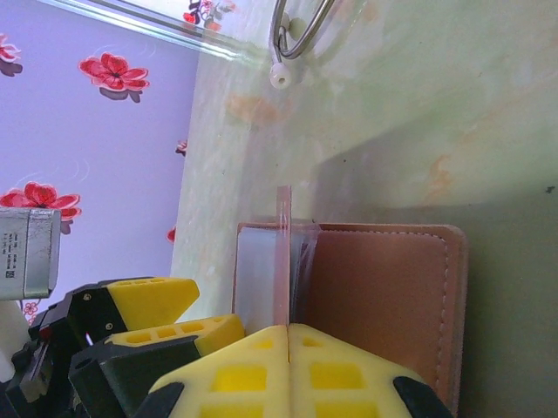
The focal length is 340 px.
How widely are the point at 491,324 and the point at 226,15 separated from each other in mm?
454

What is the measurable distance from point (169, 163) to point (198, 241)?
343mm

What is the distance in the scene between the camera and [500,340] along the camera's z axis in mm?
69

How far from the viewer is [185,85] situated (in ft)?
2.276

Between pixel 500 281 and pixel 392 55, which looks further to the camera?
pixel 392 55

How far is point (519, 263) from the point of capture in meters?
0.068

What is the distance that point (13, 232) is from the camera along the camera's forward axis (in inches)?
6.06

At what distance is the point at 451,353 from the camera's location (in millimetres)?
72

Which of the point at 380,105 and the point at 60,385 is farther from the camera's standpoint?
the point at 60,385

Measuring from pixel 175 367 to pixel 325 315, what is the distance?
0.068m

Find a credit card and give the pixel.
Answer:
[283,252]

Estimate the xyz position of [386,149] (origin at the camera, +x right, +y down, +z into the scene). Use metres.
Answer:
(0.034, -0.020, 0.110)

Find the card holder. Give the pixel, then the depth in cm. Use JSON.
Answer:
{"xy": [384, 287], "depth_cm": 9.1}

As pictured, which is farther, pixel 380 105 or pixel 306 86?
pixel 306 86

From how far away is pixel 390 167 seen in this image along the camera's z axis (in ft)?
0.351

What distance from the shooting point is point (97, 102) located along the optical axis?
0.624 meters

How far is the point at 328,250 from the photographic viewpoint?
0.119 m

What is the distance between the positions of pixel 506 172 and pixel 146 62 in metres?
0.729

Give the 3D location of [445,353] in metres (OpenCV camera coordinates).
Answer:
(0.036, 0.031, 0.073)
